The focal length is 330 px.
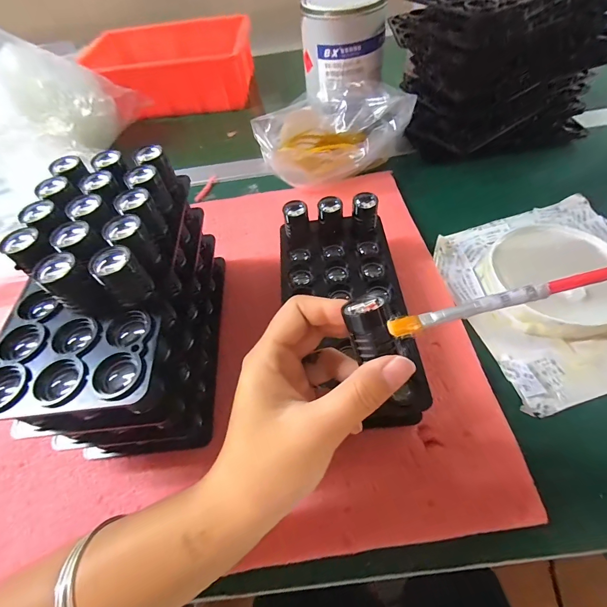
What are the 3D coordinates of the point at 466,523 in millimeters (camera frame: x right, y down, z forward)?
(104, 140, 207)

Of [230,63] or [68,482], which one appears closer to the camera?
[68,482]

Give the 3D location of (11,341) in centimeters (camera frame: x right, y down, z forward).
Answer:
(-17.4, 2.2, 19.3)

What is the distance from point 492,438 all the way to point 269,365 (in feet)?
0.591

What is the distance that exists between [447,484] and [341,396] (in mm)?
134

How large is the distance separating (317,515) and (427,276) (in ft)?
0.758

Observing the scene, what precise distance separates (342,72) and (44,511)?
1.759 feet

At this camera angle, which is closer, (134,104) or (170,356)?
(170,356)

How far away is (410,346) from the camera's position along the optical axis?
239 millimetres

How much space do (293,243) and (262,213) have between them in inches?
4.53

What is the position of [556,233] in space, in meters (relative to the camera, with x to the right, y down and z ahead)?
(0.255, -0.071, 0.329)

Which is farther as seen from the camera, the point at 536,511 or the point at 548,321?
the point at 548,321

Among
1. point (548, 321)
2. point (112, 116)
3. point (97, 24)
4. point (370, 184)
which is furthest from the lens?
point (97, 24)

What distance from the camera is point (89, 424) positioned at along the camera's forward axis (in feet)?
0.640

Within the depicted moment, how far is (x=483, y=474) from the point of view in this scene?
22.2cm

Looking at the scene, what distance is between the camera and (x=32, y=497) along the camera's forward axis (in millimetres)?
242

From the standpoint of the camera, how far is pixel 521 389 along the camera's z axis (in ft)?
0.848

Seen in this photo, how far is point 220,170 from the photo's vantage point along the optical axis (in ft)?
1.551

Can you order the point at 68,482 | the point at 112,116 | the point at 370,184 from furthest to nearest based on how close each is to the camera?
the point at 112,116 → the point at 370,184 → the point at 68,482

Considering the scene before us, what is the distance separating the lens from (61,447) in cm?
22.6

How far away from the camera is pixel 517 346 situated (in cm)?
28.1

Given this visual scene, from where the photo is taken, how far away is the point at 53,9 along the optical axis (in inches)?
60.49

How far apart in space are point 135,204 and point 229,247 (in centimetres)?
16.6
